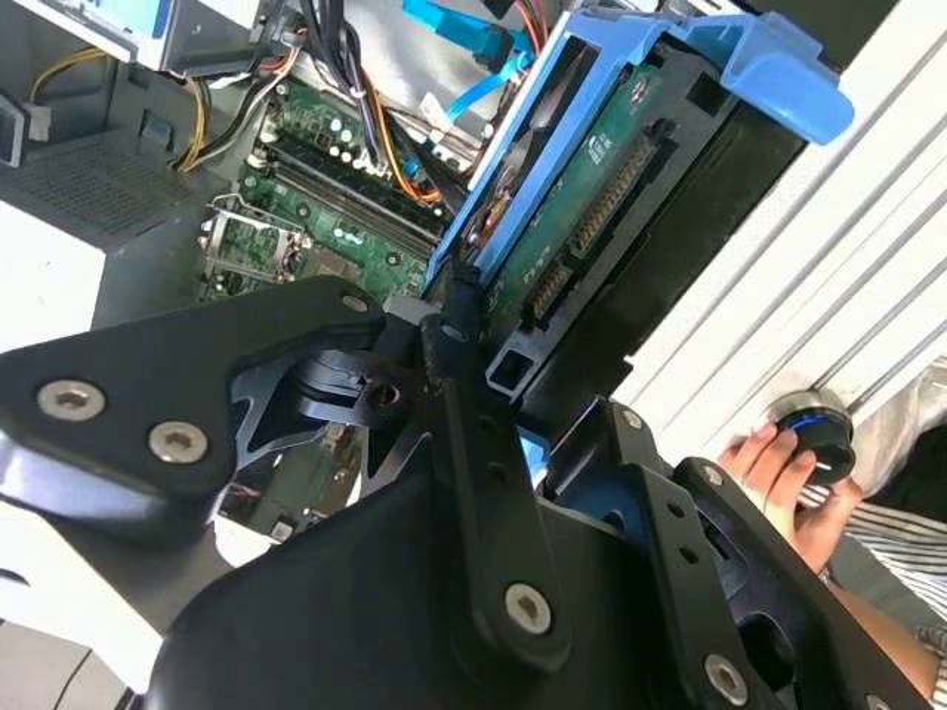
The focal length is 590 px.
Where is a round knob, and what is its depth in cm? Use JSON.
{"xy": [814, 429], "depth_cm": 46.6}
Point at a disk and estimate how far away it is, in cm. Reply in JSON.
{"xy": [592, 163], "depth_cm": 12.6}
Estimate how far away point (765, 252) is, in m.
0.434
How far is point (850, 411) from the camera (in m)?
0.490
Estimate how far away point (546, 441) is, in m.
0.142
